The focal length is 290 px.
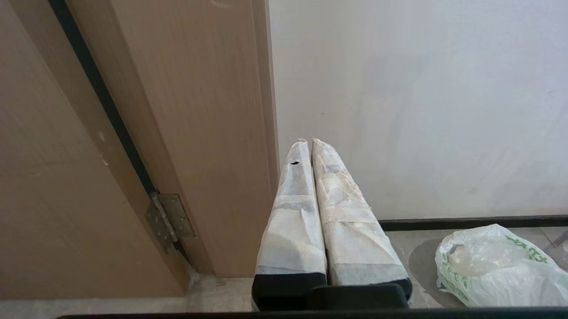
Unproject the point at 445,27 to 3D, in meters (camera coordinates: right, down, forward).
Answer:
(0.298, -0.252, 0.525)

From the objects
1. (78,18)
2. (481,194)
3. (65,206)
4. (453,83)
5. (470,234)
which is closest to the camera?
(78,18)

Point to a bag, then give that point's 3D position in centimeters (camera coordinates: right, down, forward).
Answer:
(493, 266), at (47.1, 22.9, 64.3)

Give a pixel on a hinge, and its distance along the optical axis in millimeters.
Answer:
[171,217], 650 millimeters

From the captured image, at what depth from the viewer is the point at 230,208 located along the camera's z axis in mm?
612

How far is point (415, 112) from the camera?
2.111 feet

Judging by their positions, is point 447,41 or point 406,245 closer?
point 447,41

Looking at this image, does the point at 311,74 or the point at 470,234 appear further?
the point at 470,234

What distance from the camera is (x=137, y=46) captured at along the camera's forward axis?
39.6 centimetres

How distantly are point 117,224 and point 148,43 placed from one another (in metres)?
0.36

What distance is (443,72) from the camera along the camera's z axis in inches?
22.89

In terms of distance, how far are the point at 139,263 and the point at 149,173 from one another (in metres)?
0.23

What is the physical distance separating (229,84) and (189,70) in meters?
0.06

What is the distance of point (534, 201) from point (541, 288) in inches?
13.94

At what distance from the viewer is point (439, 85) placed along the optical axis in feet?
1.96

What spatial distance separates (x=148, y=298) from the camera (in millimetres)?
763

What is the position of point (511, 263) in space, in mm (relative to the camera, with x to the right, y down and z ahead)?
(508, 220, 637)

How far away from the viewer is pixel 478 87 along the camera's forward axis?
23.76 inches

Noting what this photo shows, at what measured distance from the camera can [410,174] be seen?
768mm
